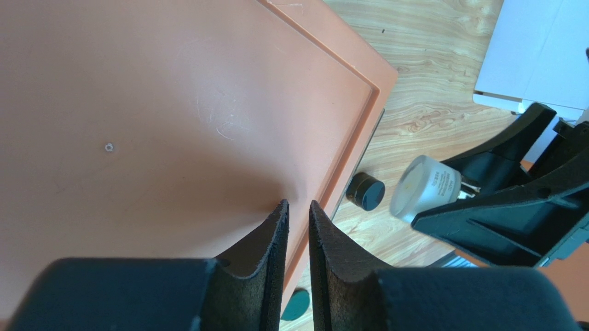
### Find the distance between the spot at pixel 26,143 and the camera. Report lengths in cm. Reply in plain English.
The depth is 8.0 centimeters.

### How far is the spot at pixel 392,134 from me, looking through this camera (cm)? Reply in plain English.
The camera is 43.1 centimeters from the spot at pixel 392,134.

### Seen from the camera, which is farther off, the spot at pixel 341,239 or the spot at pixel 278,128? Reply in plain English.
It would be the spot at pixel 278,128.

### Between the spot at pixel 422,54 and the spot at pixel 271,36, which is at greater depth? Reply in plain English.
The spot at pixel 422,54.

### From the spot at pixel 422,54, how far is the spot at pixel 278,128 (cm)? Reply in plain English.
My estimate is 35.3 centimeters.

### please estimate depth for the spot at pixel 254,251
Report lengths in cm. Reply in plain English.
It's roughly 8.2 centimeters from the lens.

